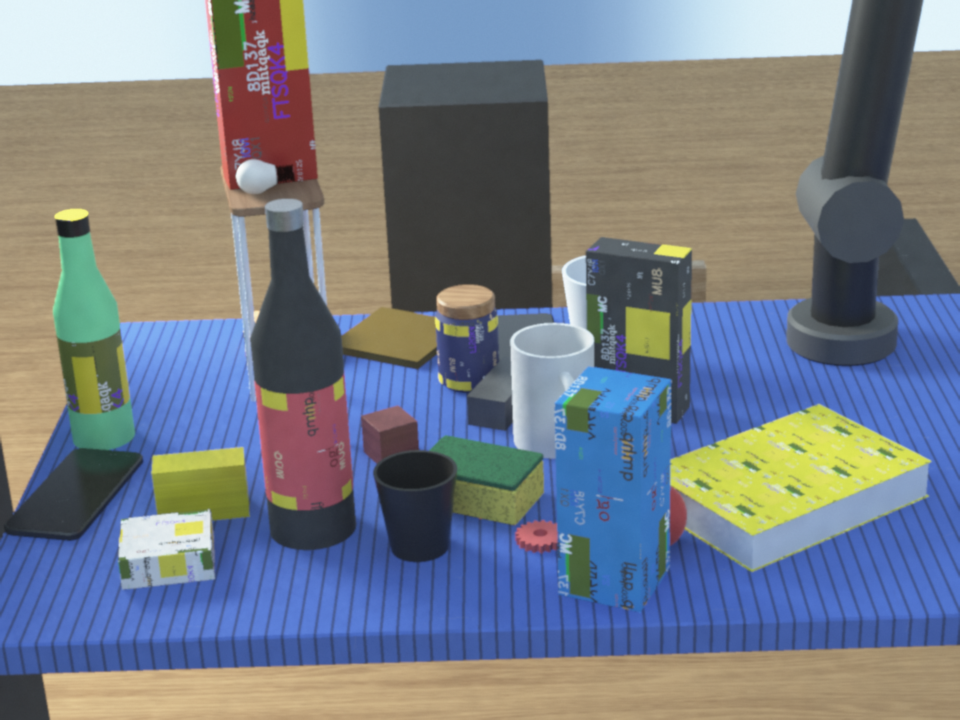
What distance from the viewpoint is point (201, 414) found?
1738 mm

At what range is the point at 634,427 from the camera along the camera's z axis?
51.93 inches

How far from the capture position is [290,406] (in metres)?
1.435

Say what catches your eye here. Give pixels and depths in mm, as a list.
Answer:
- gear (537,536): 1486 mm
- block (389,433): 1610 mm

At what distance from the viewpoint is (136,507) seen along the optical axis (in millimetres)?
1573

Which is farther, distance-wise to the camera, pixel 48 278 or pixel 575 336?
pixel 48 278

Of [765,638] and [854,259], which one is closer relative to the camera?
[765,638]

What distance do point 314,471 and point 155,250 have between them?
3225 millimetres

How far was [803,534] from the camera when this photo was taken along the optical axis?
1459 mm

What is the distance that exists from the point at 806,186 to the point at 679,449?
328mm

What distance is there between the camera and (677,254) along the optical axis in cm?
162.6

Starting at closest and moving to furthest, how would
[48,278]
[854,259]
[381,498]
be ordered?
[381,498], [854,259], [48,278]

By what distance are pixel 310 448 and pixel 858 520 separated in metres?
0.473

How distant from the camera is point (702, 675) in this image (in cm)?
278.5

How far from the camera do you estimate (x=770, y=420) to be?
1679 millimetres

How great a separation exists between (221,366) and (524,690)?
1.118 meters

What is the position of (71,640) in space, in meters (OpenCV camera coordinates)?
(-0.325, 0.223, 1.384)

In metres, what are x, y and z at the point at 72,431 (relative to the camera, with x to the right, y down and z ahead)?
(-0.395, 0.069, 1.683)
